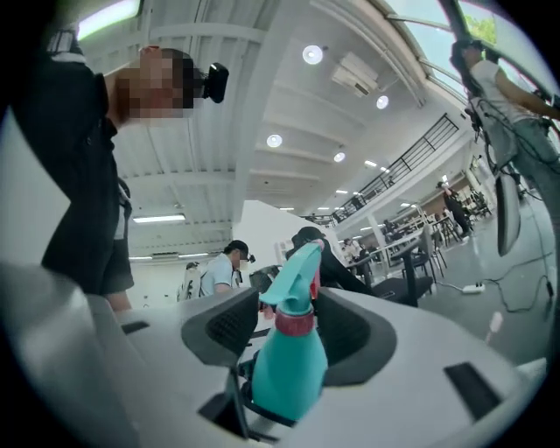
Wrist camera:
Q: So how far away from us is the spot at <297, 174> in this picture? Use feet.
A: 22.2 feet
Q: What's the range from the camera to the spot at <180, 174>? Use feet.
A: 5.6 feet
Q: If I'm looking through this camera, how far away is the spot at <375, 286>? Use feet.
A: 3.2 feet
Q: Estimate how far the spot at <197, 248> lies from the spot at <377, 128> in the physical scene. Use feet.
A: 28.4 feet
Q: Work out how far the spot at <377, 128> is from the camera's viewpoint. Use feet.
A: 13.7 feet
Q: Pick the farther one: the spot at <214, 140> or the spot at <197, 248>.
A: The spot at <197, 248>
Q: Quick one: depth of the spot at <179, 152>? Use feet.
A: 4.7 feet
